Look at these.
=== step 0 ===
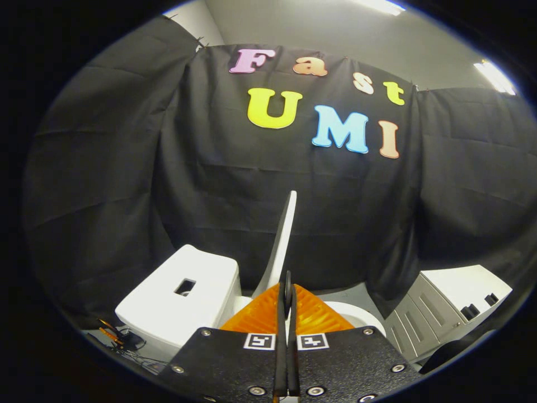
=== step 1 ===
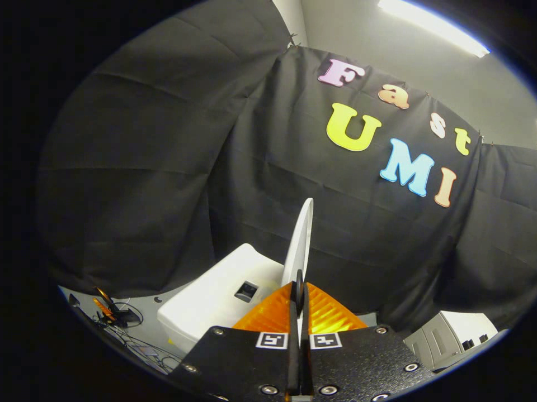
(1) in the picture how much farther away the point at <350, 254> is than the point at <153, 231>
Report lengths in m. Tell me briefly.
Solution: Close to 0.246 metres.
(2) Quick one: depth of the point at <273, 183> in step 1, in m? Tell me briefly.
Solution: Maybe 1.008 metres.
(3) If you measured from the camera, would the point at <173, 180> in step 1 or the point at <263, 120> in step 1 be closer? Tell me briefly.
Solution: The point at <173, 180> in step 1, by the look of it.
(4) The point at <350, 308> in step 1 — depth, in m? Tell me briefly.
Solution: Around 0.980 metres.
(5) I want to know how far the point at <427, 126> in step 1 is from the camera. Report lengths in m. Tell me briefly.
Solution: Roughly 0.843 metres from the viewpoint.
